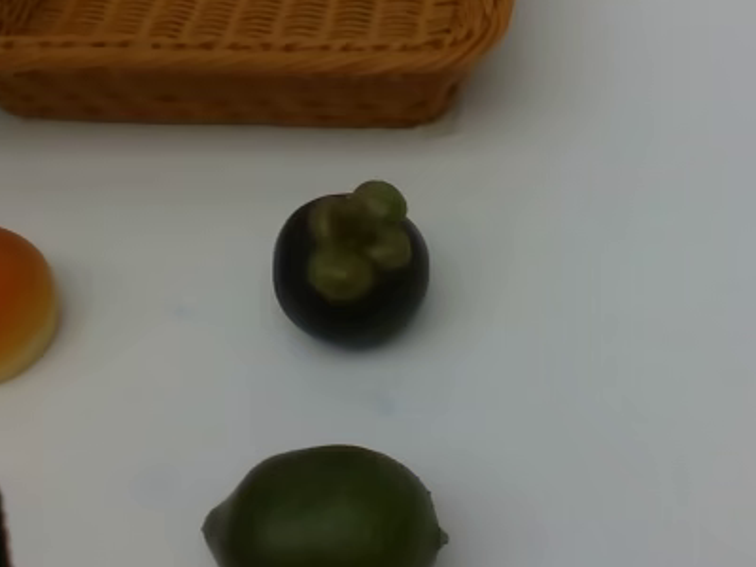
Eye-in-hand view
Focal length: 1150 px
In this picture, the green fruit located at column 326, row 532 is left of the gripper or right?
left

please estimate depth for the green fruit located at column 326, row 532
36.1 cm

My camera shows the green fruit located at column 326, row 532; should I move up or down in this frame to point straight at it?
down

